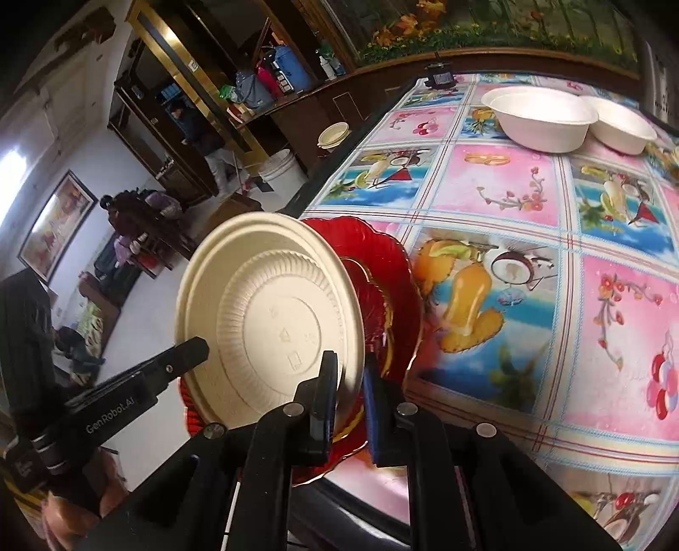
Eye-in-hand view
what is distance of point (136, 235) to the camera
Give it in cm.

223

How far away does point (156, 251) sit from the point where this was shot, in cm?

248

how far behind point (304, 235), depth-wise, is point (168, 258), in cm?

252

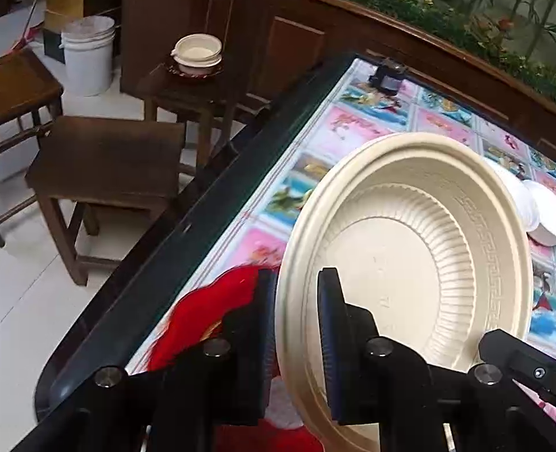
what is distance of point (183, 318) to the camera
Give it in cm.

23

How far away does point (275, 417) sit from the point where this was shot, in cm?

23

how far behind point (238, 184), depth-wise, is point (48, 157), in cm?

32

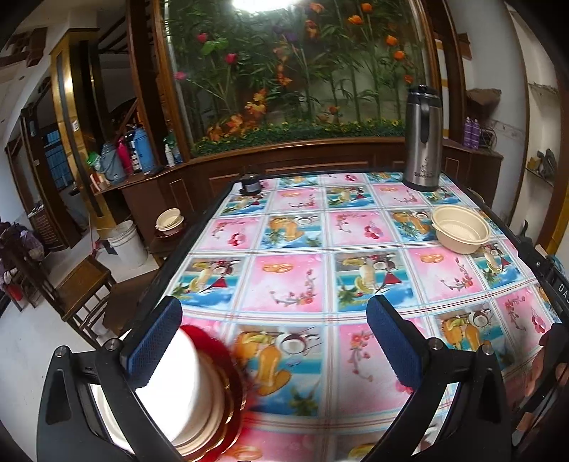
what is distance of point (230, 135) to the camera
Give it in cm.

134

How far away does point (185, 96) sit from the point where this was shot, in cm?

123

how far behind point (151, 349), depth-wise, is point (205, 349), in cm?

15

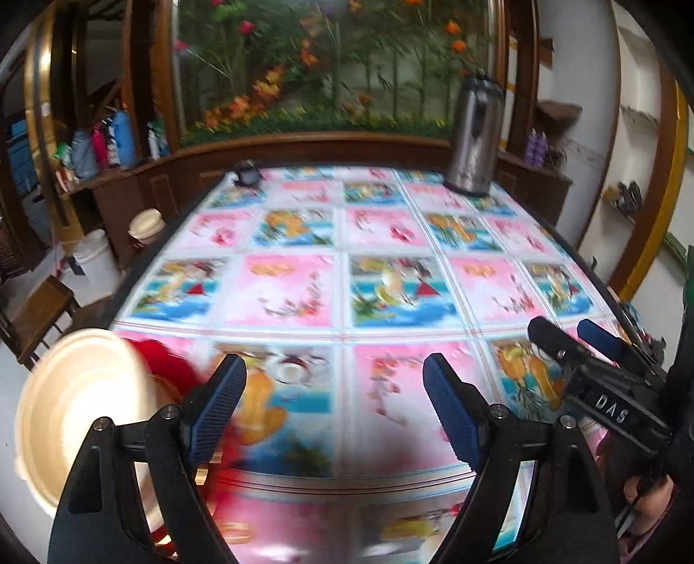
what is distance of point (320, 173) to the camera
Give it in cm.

64

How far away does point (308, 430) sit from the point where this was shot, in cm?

19

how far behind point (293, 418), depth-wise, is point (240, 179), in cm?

37

